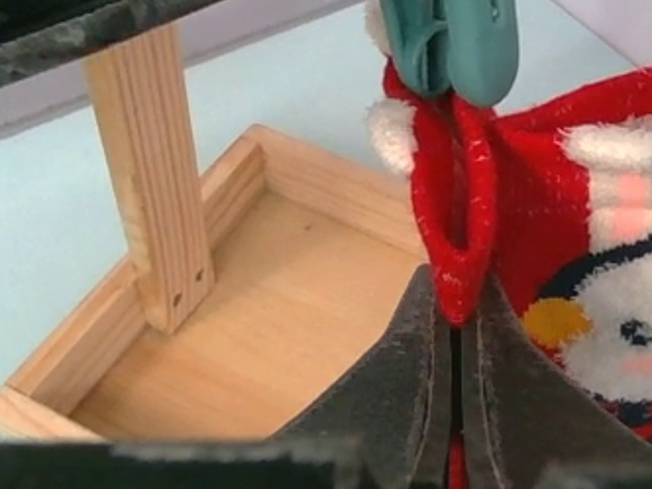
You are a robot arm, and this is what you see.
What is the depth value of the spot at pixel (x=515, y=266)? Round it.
~14 cm
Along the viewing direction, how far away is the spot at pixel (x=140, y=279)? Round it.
~50 cm
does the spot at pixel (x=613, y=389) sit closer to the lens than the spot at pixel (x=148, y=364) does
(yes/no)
yes
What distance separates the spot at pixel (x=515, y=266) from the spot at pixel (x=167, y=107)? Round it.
~32 cm
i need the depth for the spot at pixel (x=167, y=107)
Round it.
~43 cm
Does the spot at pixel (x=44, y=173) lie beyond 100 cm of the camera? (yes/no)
no
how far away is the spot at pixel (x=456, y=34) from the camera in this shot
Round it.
~13 cm
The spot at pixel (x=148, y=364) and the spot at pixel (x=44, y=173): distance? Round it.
~18 cm
